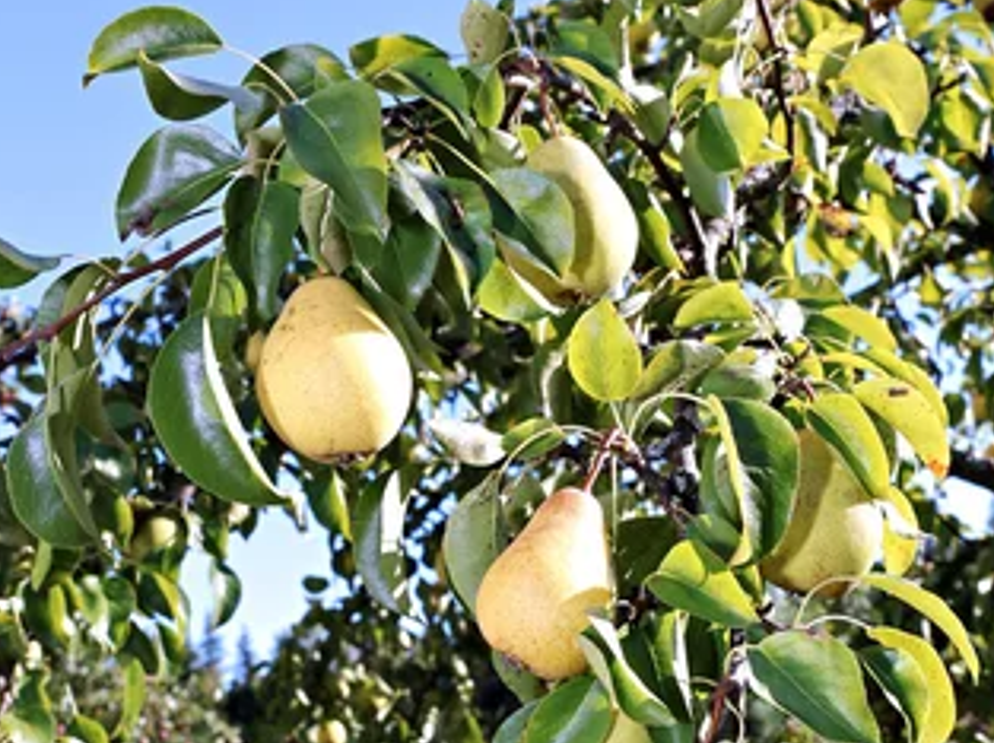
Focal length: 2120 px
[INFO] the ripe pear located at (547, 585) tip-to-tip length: 3.0 inches.
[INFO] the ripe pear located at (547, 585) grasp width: 2.1 inches.
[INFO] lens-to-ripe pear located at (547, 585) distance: 35.1 inches.
